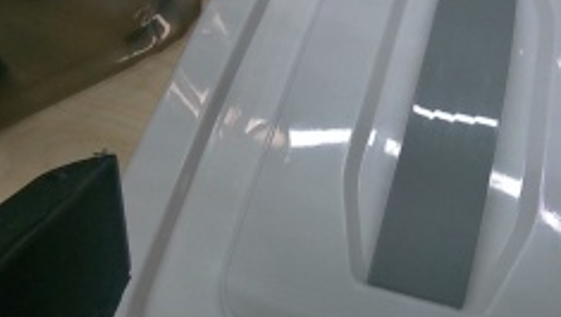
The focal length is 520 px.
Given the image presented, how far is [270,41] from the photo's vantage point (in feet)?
0.556

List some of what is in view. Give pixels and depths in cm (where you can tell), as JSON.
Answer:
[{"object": "box", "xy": [5, 5]}, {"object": "matt grey strip", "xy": [447, 122], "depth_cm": 14.4}]

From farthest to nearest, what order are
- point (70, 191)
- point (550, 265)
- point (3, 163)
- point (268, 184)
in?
point (3, 163), point (268, 184), point (550, 265), point (70, 191)

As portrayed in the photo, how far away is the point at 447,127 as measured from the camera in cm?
14.3

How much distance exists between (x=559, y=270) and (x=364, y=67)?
0.079 metres

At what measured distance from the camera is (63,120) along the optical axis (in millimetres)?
173

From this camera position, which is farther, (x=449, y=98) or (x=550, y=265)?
(x=449, y=98)

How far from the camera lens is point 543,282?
12.3 centimetres

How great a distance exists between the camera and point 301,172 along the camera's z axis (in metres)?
0.146

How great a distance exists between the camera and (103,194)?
7.9 centimetres

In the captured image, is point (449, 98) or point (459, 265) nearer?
point (459, 265)

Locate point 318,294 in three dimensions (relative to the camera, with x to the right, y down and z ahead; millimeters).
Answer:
(10, 33, 129)

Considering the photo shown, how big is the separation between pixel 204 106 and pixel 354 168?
0.166 ft

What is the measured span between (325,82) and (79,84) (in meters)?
0.083

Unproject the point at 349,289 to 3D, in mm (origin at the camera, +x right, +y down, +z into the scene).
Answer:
(18, 32, 129)

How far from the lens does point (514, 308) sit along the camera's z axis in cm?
12.2

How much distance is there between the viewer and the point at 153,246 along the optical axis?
139mm
